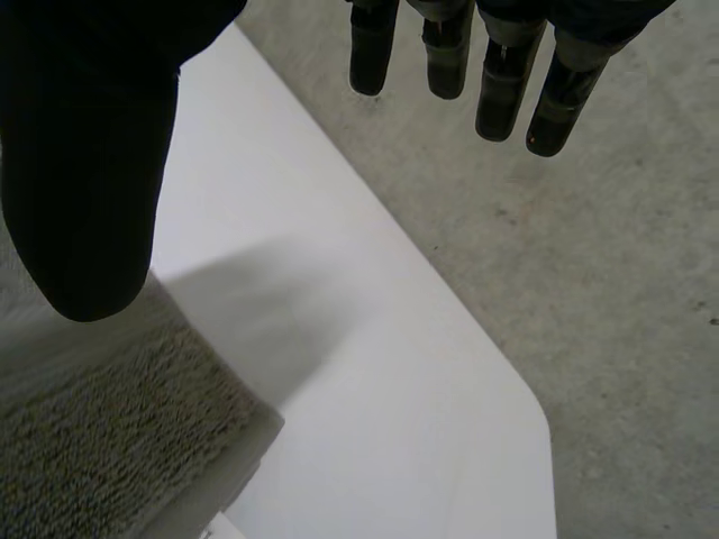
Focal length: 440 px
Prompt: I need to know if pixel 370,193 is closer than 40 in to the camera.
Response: Yes

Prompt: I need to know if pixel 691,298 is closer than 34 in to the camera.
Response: Yes

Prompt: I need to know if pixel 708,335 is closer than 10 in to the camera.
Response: No

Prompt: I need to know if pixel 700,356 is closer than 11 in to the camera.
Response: No

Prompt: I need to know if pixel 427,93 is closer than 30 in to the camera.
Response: Yes

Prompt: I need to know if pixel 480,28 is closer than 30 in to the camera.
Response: Yes

